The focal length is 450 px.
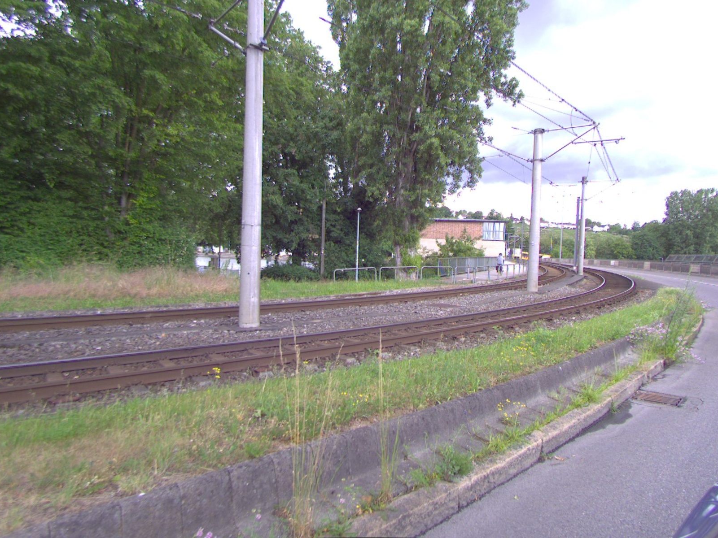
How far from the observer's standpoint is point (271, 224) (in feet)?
90.8

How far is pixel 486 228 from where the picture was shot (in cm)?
5639

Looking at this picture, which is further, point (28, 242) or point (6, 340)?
point (28, 242)

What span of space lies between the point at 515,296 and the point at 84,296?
1338 centimetres

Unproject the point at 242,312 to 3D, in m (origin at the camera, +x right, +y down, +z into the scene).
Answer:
(-2.32, 0.85, 9.02)

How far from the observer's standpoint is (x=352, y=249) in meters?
26.6

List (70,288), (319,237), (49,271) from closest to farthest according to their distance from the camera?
(70,288) → (49,271) → (319,237)

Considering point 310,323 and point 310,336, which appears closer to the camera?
point 310,336

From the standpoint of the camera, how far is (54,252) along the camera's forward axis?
48.7 feet

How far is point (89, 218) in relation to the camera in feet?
50.7

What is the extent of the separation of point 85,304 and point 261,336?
20.8ft

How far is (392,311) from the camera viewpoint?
38.3ft

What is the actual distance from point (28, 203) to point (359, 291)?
11098 mm

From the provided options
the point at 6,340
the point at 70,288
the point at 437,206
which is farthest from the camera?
the point at 437,206

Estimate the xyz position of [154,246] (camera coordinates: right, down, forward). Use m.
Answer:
(-7.55, -0.79, 16.65)

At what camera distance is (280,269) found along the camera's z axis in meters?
26.2

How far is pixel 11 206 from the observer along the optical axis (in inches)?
553

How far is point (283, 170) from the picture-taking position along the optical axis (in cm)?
2328

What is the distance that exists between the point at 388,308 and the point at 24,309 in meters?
8.54

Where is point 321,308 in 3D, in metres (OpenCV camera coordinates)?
(-0.96, 0.98, 11.47)

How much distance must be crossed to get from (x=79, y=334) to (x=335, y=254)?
19399 mm

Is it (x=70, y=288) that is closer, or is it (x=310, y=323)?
(x=310, y=323)

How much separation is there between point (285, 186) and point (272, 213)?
167 inches
